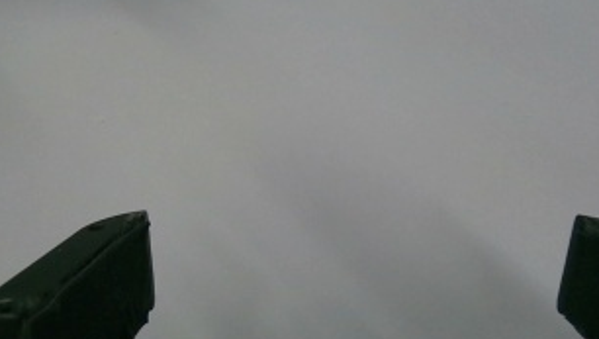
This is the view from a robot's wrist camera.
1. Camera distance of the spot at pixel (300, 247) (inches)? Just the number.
6.3
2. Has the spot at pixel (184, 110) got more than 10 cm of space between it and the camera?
yes
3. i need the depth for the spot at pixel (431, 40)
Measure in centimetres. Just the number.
23.9
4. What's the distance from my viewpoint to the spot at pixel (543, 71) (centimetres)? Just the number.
21.9
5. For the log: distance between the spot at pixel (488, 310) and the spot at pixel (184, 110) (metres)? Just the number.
0.158
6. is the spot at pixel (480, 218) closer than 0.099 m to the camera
no
